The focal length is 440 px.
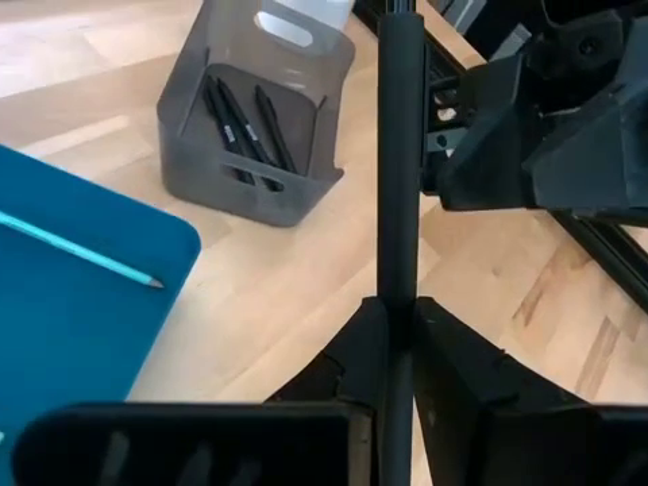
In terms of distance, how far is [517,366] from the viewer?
0.220 ft

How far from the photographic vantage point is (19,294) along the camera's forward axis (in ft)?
0.957

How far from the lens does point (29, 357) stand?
27.7 cm

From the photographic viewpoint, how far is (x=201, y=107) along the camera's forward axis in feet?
1.391

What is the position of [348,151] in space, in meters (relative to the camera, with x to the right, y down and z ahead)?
(0.028, -0.098, 0.472)

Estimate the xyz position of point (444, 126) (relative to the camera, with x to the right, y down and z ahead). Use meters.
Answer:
(0.060, -0.057, 0.211)

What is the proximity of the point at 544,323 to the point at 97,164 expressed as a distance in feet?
1.496

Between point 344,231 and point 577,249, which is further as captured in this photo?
point 577,249

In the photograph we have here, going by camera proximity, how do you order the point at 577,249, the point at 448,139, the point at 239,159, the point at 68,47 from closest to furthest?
the point at 448,139, the point at 239,159, the point at 68,47, the point at 577,249

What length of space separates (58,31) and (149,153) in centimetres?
14.7

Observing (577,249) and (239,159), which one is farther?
(577,249)

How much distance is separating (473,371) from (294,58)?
1.467 feet

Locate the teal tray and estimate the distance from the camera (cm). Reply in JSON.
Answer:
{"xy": [11, 311], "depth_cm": 28.6}

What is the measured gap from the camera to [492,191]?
0.461 feet

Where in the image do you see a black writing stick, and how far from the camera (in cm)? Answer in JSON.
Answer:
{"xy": [398, 162], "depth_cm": 10.0}

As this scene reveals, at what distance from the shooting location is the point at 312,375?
67 mm

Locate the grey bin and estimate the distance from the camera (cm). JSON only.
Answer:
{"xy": [255, 128], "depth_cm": 43.5}

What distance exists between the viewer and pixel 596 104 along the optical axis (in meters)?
0.119

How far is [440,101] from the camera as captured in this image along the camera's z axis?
0.719ft
